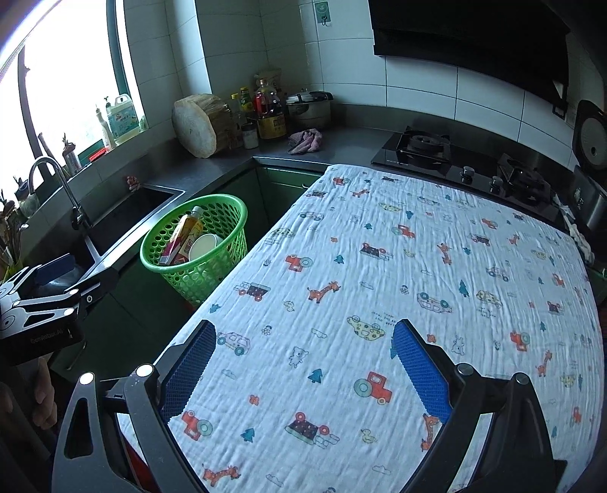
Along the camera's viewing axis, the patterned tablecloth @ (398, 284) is 0.32 metres out.
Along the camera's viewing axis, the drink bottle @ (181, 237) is 0.50 metres out.
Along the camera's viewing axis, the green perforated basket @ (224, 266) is 0.46 metres out.
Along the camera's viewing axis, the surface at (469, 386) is 0.06 metres out.
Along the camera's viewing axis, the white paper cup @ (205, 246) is 0.45 metres out.
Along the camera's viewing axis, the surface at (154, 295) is 0.62 metres out.
